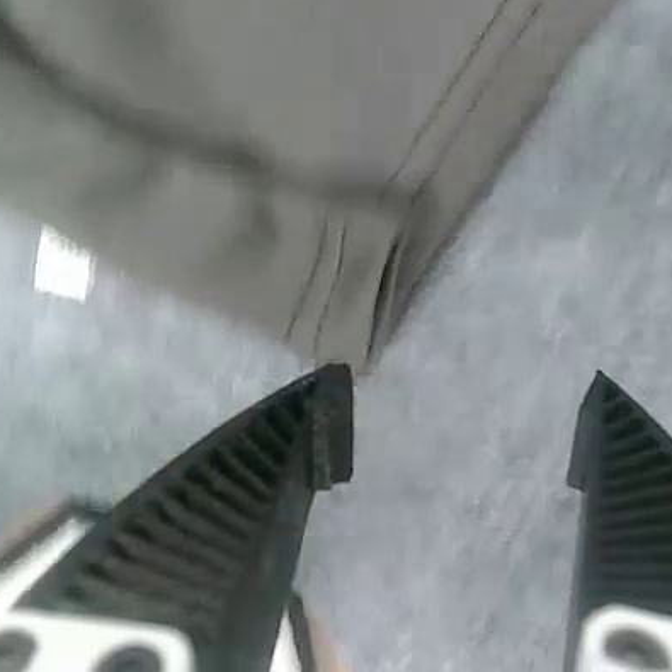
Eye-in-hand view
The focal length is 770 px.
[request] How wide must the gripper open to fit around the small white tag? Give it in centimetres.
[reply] 1.5 cm.
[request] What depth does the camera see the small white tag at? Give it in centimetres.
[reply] 19.6 cm.
